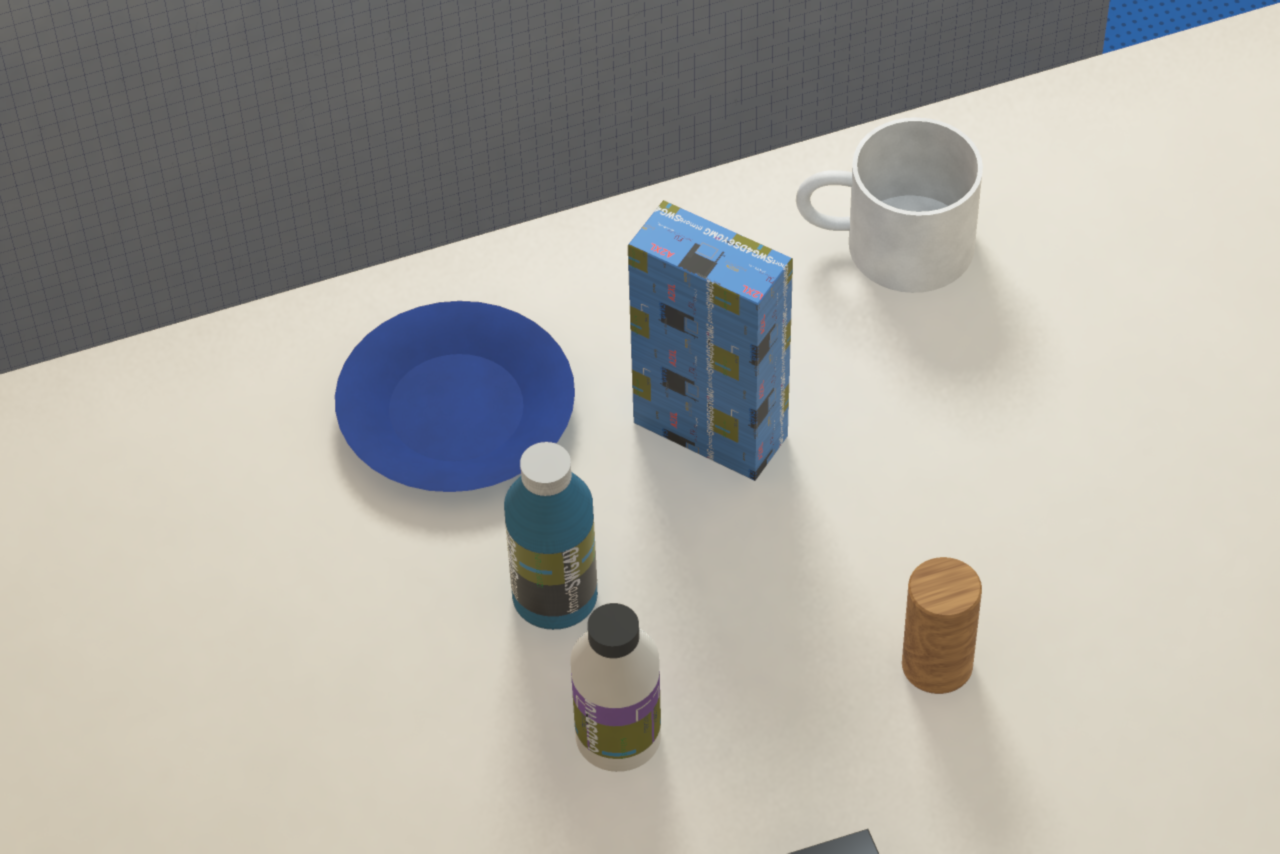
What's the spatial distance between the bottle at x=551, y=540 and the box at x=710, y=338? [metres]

roughly 0.16 meters

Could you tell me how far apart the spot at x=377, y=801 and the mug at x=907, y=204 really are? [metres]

roughly 0.57 meters

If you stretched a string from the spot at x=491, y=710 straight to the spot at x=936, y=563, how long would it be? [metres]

roughly 0.29 meters

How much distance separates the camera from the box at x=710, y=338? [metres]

roughly 1.99 meters

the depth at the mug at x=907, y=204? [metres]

roughly 2.22 meters

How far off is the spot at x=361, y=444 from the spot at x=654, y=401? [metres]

roughly 0.19 meters

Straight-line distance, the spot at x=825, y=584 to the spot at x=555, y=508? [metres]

roughly 0.20 meters

